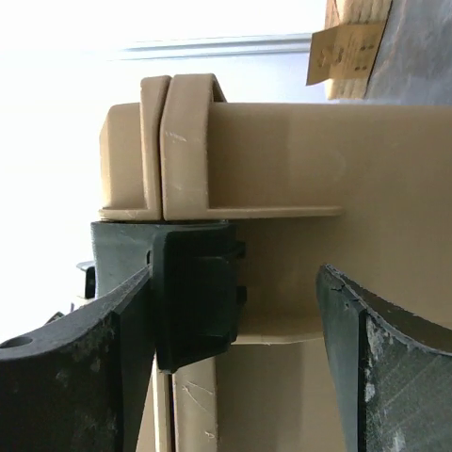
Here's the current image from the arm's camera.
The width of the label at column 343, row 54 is 7.9 cm.
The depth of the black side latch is 13.3 cm.
